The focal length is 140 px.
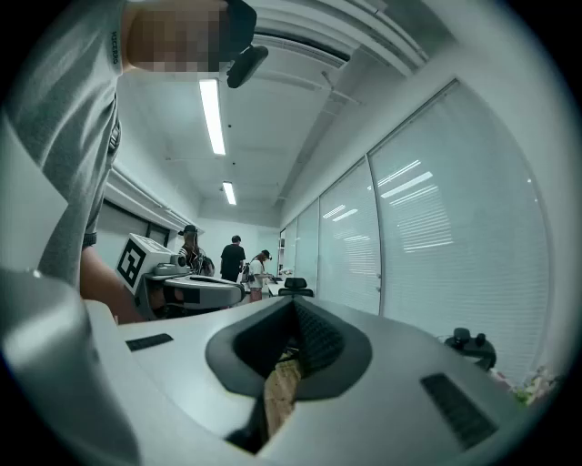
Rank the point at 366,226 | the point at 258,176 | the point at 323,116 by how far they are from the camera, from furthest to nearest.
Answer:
the point at 258,176
the point at 323,116
the point at 366,226

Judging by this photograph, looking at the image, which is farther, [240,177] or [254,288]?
[240,177]

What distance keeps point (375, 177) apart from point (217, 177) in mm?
3759

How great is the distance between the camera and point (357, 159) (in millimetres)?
1318

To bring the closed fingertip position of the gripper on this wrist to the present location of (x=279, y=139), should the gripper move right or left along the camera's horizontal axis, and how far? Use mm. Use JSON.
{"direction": "left", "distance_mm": 219}

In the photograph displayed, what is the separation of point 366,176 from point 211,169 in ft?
11.483

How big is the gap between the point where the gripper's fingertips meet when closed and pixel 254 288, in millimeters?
2409

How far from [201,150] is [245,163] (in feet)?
3.303

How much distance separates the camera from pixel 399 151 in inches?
33.47

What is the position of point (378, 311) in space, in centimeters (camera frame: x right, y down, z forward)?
(66.8, 63.9, 86.3)

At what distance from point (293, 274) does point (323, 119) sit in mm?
2975

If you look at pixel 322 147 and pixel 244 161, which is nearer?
pixel 322 147

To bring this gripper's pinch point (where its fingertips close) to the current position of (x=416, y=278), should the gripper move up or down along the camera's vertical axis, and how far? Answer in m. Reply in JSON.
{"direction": "down", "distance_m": 0.262}

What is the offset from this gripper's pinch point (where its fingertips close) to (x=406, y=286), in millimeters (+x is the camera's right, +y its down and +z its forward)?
(765, 327, 607)

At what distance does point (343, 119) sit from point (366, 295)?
7.404 ft

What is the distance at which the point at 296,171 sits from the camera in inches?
130.39

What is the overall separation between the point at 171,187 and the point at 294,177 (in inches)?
124.36

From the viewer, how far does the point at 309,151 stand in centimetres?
265.7

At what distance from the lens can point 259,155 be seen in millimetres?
2726

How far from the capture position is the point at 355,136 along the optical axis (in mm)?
1395

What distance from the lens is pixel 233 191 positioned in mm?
3212

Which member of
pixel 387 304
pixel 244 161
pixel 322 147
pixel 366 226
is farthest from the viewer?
pixel 244 161

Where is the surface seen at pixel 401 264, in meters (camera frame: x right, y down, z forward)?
(0.754, 0.247, 0.787)

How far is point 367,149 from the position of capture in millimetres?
1172

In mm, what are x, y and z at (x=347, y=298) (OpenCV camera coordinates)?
(560, 695, 1238)

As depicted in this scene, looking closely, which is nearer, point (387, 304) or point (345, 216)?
point (387, 304)

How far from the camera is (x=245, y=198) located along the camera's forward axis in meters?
4.616
